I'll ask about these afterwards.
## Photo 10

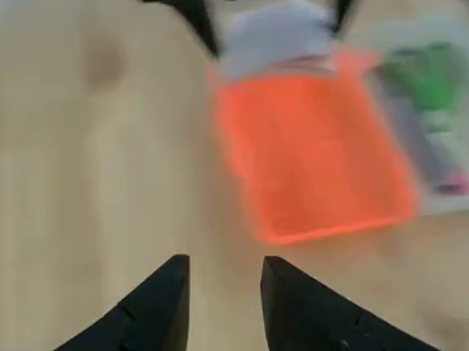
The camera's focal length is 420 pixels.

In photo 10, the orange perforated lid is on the right.
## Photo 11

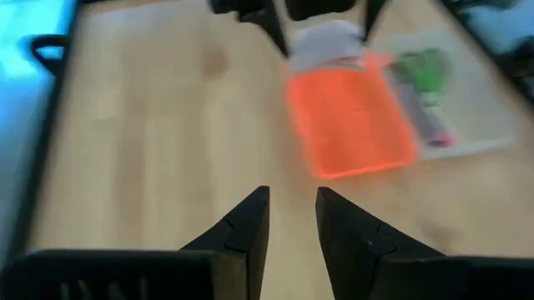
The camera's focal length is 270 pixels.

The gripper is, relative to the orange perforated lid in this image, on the left.
